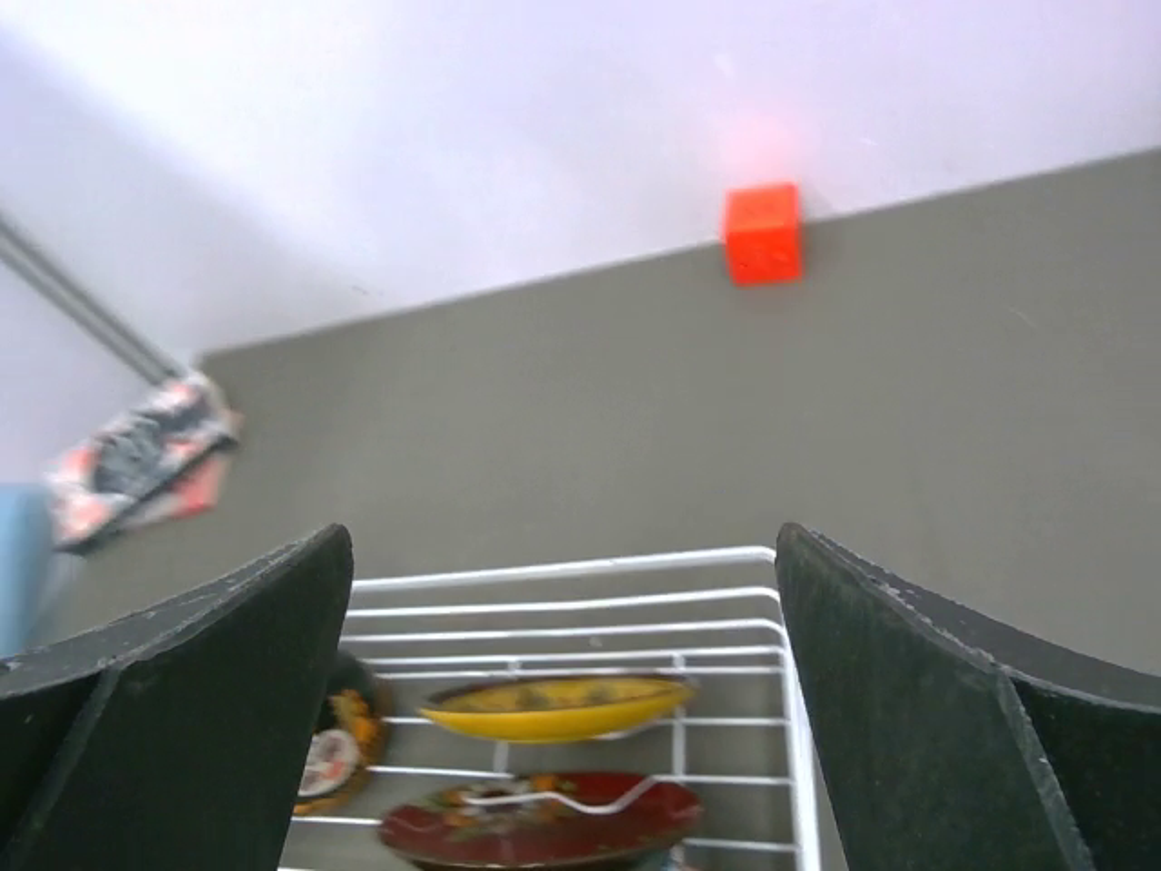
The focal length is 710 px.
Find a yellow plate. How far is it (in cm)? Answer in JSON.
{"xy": [574, 712], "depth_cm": 31.8}
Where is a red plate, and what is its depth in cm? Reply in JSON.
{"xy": [441, 833], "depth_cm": 32.1}
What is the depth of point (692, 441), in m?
0.551
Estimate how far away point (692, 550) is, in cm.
49.5
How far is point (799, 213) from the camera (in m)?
0.592
